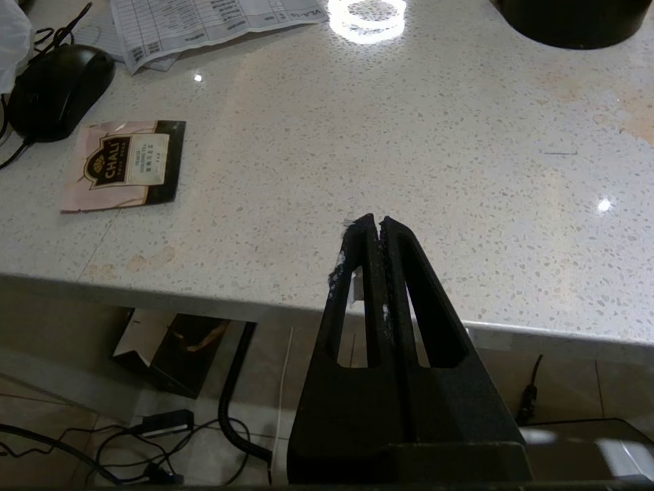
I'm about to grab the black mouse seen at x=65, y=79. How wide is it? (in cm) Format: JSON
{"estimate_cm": 7.2}
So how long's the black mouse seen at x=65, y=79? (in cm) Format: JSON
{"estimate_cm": 11.1}
